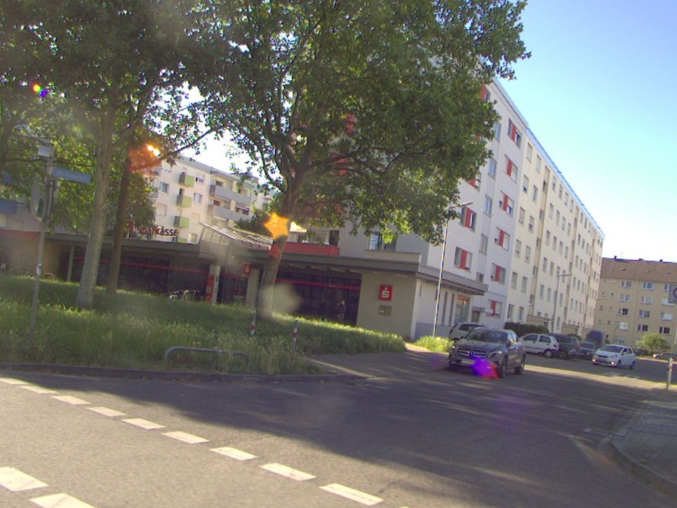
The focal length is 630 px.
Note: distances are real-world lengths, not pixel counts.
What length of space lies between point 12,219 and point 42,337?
63340 mm

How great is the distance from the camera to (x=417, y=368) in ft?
64.1

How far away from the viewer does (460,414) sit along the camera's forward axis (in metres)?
10.7

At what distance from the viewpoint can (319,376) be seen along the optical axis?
13.6 meters

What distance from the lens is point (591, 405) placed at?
15185 mm

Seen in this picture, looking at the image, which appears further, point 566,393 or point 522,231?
point 522,231

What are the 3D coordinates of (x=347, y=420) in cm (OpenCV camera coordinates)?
(12, 224, 862)

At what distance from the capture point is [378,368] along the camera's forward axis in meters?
17.8

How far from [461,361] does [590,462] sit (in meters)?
11.5

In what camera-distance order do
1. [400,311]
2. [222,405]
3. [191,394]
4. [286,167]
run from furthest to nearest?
[400,311] → [286,167] → [191,394] → [222,405]

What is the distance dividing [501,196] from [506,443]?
43.3 m

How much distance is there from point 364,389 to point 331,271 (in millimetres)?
25064

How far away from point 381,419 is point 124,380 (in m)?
4.13

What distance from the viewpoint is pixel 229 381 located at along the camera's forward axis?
11.4 meters

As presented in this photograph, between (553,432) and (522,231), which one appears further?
(522,231)

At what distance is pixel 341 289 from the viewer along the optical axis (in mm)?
37221

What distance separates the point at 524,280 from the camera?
58.6 meters

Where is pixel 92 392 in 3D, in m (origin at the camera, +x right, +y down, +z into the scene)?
(-3.26, 1.77, 8.24)

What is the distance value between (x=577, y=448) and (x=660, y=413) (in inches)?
304

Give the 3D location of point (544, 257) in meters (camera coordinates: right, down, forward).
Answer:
(21.38, 0.40, 64.71)

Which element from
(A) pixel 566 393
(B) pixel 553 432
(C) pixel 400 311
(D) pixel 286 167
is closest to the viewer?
(B) pixel 553 432

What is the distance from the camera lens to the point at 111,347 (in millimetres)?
11108

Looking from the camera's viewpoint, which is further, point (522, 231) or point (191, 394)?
point (522, 231)
